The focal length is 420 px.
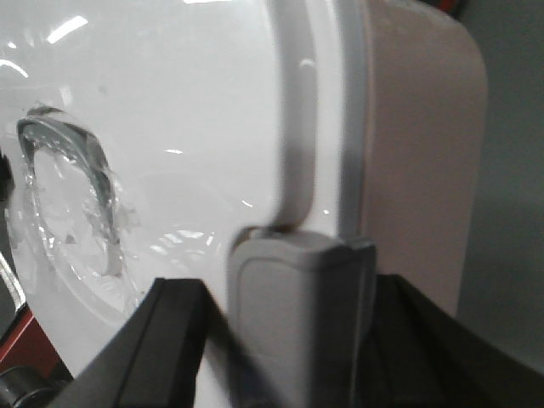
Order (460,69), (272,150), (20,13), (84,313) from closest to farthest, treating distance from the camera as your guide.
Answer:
(272,150), (460,69), (20,13), (84,313)

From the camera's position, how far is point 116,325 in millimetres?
194

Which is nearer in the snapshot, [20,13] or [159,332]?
[159,332]

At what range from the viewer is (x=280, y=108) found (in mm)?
77

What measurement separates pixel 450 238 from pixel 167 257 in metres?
0.080

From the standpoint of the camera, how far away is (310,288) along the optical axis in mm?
80

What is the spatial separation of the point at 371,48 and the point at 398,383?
0.062m

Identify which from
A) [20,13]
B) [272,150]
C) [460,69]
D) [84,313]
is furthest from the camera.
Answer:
[84,313]

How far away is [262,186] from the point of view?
0.306 ft

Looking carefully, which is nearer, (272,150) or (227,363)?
(272,150)

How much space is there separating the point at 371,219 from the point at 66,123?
11.9cm

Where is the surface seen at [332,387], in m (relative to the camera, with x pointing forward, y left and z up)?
(0.089, -0.013, -0.042)

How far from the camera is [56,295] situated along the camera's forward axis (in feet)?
0.858

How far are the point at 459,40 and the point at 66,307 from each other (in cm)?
24.3

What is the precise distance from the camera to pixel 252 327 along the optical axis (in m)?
0.093

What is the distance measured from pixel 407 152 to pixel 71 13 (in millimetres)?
112

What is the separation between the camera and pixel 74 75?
0.463 feet

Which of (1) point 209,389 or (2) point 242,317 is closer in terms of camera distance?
(2) point 242,317

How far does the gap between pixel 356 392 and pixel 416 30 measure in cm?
8.0

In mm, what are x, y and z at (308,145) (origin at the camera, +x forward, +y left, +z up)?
(89, -8, 9)

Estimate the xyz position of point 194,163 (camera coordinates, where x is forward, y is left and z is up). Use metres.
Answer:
(0.111, 0.020, 0.007)

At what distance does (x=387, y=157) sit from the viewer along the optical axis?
3.63 inches

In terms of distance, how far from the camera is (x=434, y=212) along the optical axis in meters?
0.110
